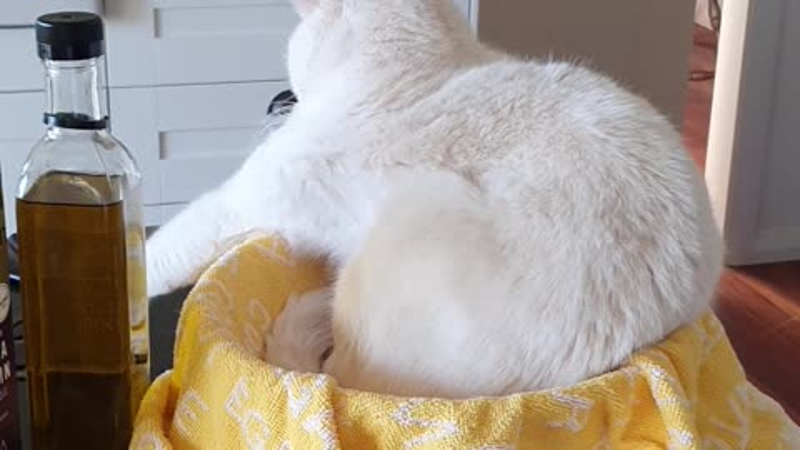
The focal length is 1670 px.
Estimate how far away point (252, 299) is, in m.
0.985
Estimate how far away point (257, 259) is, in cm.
99.4
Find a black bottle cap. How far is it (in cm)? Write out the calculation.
Location: (70, 35)
Opposite edges: (37, 37), (104, 35)
Apparent size = sqrt((104 - 37)^2 + (37 - 35)^2) = 67 px
True size ≈ 3.2 cm
Depth = focal length * true size / apparent size = 1670 * 3.2 / 67 = 79.8 cm
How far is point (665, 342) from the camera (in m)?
0.930
